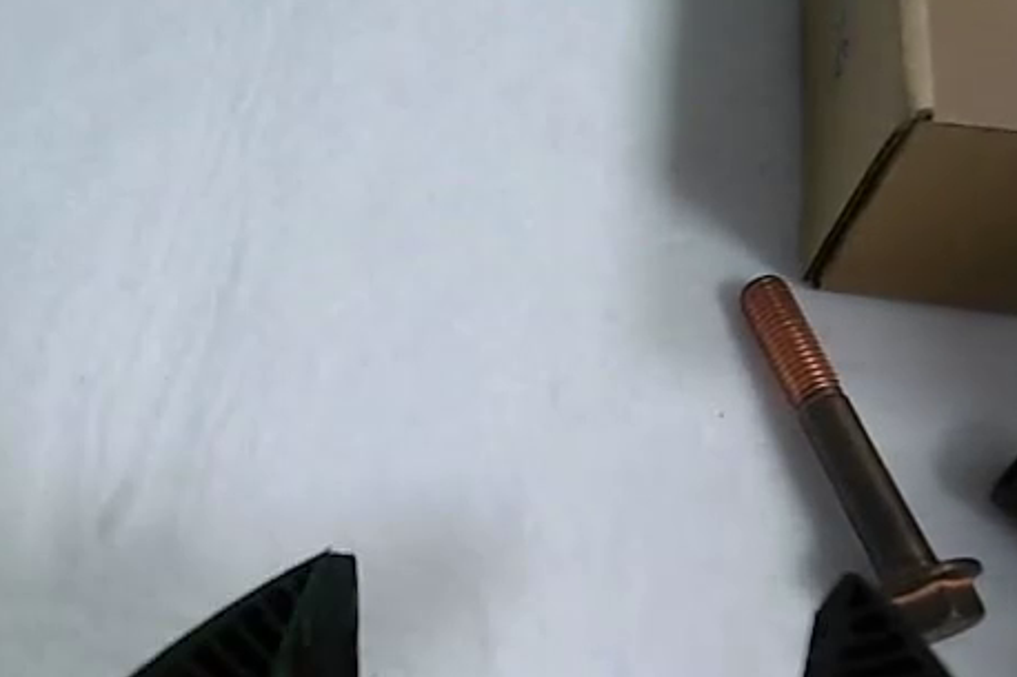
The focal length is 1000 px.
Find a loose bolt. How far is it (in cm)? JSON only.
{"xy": [853, 458], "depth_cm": 18.4}
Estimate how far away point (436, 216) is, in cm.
22.2
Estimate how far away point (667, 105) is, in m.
0.235
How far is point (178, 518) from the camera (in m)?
0.192
